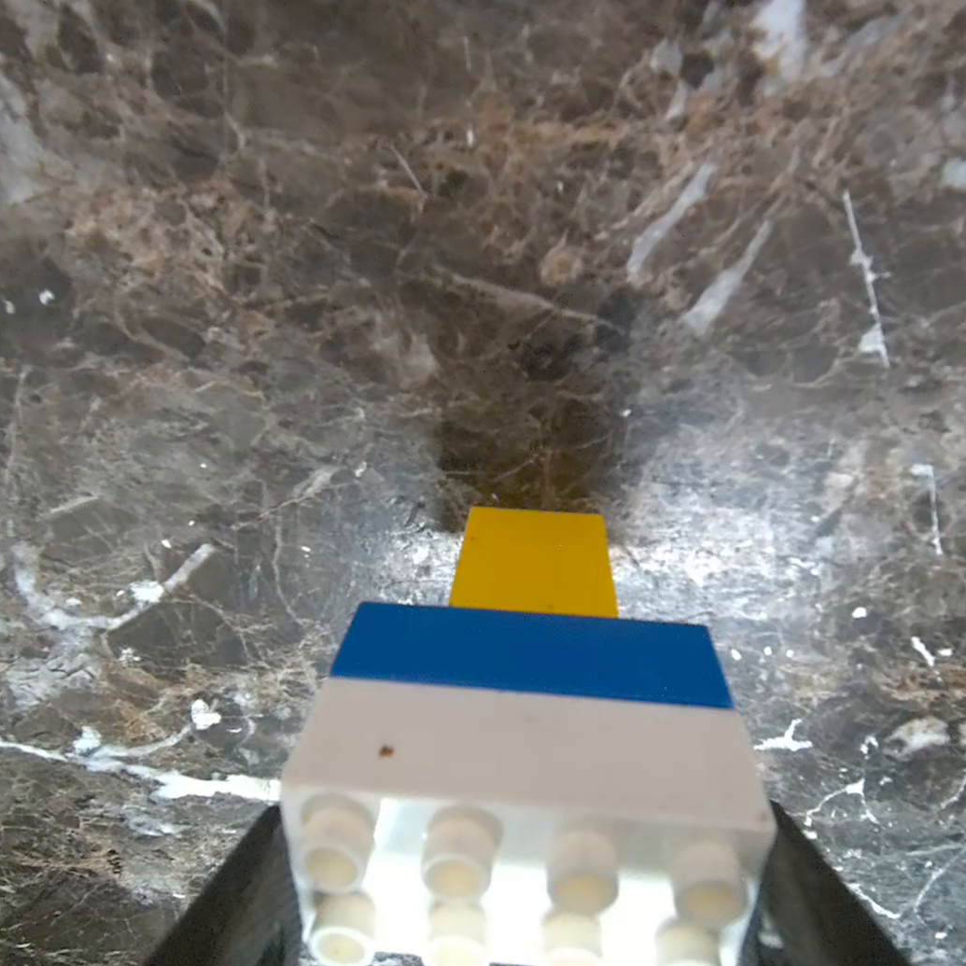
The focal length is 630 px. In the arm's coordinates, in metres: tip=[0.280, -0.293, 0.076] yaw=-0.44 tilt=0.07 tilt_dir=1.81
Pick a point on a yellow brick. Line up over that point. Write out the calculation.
Yellow brick: at (533, 565)
Where the gripper would land: (517, 841)
Gap right in the picture ≈ 0.002 m
Gap up in the picture ≈ 0.017 m
Picture right, in the arm's axes = (cos(yaw), sin(yaw)) = (cos(-0.44), sin(-0.44)) = (0.905, -0.426)
Picture up, in the arm's axes = (-sin(yaw), cos(yaw)) = (0.426, 0.905)
Move = gap right × picture right + gap up × picture up = 0.002 × (0.905, -0.426) + 0.017 × (0.426, 0.905) = (0.009, 0.015) m
New position = tip + move = (0.280, -0.293) + (0.009, 0.015) = (0.289, -0.278) m
Distance to move = √(0.009² + 0.015²) = 0.017 m
Already lined up (within 0.02 m)? 0.017 < 0.02, so yes
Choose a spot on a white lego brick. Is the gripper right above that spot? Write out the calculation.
White lego brick: at (520, 791)
Where the gripper would land: (517, 841)
Gap right in the picture ≈ 0.001 m
Gap up in the picture ≈ 0.018 m
Picture right, in the arm's axes = (cos(yaw), sin(yaw)) = (cos(-0.44), sin(-0.44)) = (0.905, -0.426)
Picture up, in the arm's axes = (-sin(yaw), cos(yaw)) = (0.426, 0.905)
Move = gap right × picture right + gap up × picture up = 0.001 × (0.905, -0.426) + 0.018 × (0.426, 0.905) = (0.009, 0.016) m
New position = tip + move = (0.280, -0.293) + (0.009, 0.016) = (0.289, -0.277) m
Distance to move = √(0.009² + 0.016²) = 0.018 m
Lined up (within 0.02 m)? 0.018 < 0.02, so yes
